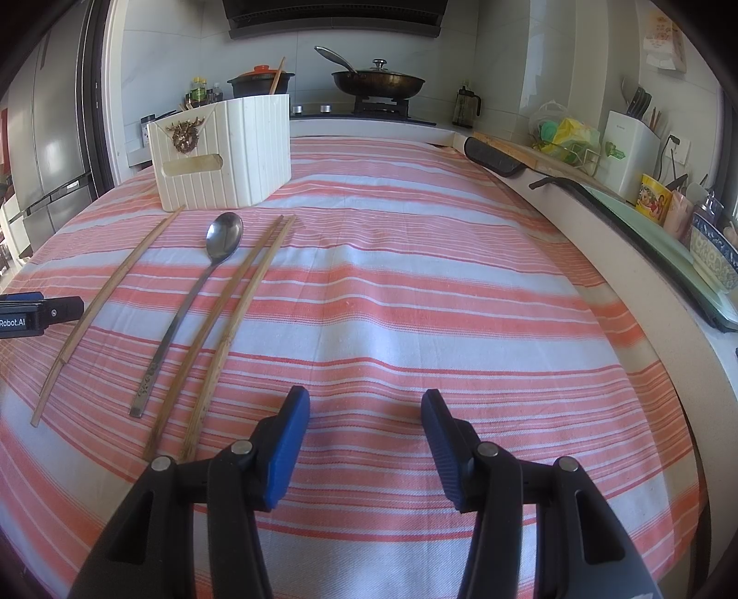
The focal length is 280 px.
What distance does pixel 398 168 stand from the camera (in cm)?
40.0

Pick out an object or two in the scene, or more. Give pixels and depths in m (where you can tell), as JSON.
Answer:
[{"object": "spoon", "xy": [223, 239], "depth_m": 0.201}, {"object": "holder", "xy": [221, 152], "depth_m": 0.227}, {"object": "bowl", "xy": [714, 258]}, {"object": "striped cloth", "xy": [438, 299], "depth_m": 0.180}]

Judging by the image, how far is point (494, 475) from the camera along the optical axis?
0.203 feet

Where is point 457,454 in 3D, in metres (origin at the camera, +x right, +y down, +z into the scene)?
(0.027, 0.040, 0.073)

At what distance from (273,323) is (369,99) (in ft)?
3.249

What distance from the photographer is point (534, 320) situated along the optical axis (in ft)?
0.562

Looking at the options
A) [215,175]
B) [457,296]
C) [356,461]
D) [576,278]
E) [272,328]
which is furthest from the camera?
[215,175]

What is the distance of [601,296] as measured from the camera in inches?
7.90

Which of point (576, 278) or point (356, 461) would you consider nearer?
point (356, 461)

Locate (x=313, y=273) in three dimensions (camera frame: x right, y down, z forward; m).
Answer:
(-0.035, -0.032, 0.195)

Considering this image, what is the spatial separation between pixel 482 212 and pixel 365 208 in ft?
0.468

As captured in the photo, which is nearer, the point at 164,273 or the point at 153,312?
the point at 153,312

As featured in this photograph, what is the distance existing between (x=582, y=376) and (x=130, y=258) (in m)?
0.380

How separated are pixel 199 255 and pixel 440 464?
0.758ft

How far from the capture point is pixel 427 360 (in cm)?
14.4

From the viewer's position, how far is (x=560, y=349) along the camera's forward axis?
153mm

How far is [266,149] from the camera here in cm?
26.2

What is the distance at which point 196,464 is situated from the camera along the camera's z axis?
0.222 feet
